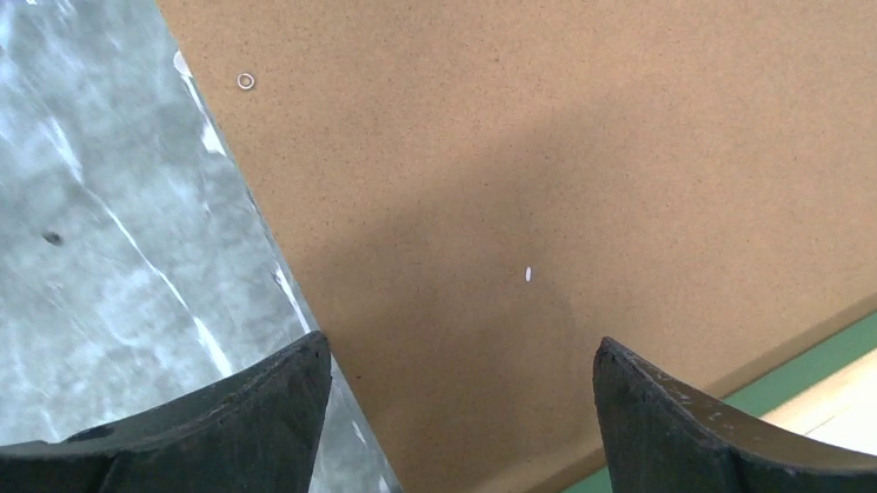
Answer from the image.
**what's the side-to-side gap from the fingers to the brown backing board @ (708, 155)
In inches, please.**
4 to the right

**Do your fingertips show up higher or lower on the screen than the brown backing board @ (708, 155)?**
lower

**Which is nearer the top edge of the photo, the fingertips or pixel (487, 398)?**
the fingertips

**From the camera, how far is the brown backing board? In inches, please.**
10

